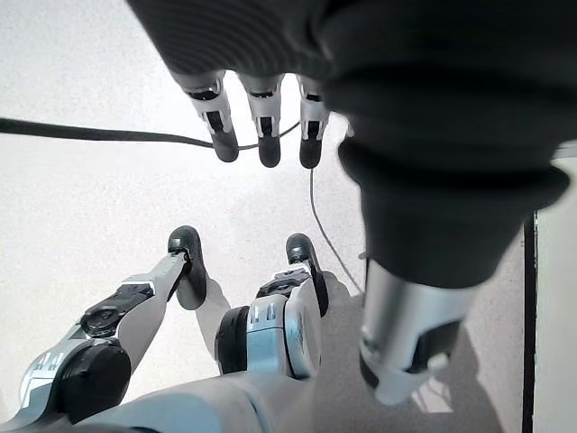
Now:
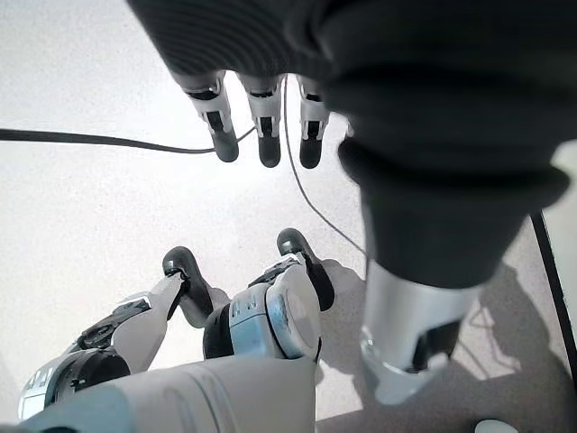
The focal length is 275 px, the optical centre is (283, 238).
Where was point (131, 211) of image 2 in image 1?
[143, 177]
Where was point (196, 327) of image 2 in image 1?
[187, 309]
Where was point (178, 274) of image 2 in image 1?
[182, 254]
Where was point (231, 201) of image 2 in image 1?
[248, 193]
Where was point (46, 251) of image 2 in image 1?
[44, 196]
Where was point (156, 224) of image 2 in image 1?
[166, 196]
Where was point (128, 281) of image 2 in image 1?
[124, 247]
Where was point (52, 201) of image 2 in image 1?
[62, 147]
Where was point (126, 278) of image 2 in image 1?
[123, 243]
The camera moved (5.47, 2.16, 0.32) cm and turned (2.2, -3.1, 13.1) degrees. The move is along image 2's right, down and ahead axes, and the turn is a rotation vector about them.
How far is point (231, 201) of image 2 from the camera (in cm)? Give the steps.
Same point in image 1: (248, 193)
Lens distortion: small
Corrected for the turn = (248, 193) rotated by (-2.2, 3.1, -13.1) degrees = (255, 211)
Disparity in x = 255 - 231 = 24 px
Pixels from centre = 255 - 283 = -28 px
Depth = (focal length · move right - pixels from centre · move ahead) / disparity = (275 · 5.47 - (-28) · 0.32) / 24 = (1504.25 - (-8.96)) / 24 = 1513.21 / 24 = 63.1 cm
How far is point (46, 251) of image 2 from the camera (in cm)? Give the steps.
Same point in image 1: (44, 196)
Lens distortion: too large to triangulate
Estimated depth ≈ 73.4 cm
